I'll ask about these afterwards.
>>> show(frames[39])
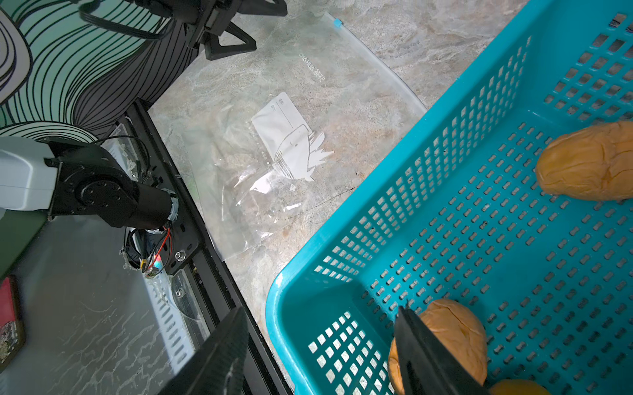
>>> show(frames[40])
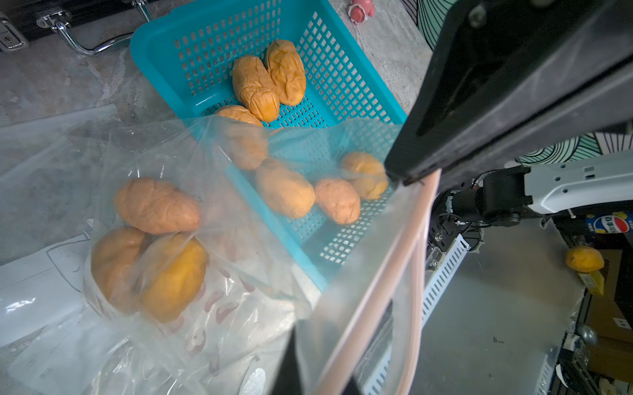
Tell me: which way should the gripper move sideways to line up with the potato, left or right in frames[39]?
Right.
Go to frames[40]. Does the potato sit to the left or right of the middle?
Left.
